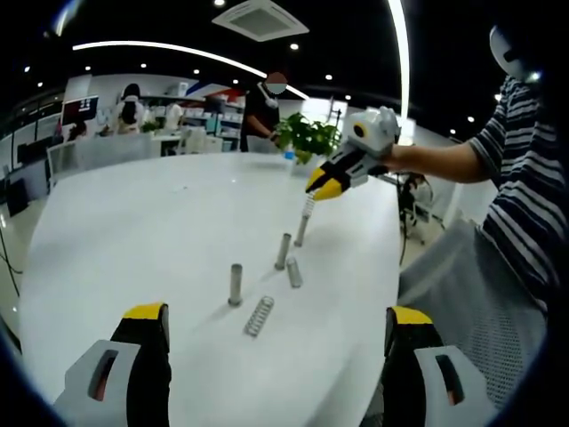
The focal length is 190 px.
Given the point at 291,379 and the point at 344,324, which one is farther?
the point at 344,324

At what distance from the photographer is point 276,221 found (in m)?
0.425

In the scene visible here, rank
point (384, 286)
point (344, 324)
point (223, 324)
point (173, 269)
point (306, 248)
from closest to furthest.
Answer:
point (223, 324) < point (344, 324) < point (173, 269) < point (384, 286) < point (306, 248)

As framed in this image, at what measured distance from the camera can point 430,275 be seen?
24.8 centimetres

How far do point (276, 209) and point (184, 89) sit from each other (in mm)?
4996

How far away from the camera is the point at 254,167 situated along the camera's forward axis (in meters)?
0.929

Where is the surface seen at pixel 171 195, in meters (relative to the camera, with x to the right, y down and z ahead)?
(-0.302, -0.066, 0.445)

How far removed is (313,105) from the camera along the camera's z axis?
4587 millimetres

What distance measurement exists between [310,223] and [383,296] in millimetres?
244

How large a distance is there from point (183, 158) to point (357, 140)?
37.56 inches

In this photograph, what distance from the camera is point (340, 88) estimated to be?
3747 mm

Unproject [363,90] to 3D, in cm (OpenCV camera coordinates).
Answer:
(195.4, -314.4, 349.1)

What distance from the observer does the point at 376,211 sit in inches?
25.76

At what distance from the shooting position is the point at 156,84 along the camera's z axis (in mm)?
2873

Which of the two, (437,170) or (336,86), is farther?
(336,86)

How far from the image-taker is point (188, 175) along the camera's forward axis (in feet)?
2.085

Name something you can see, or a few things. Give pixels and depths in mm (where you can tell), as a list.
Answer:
- bare forearm [436, 160]: 271 mm
- striped sleeve [492, 142]

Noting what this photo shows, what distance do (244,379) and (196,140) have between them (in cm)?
290.1
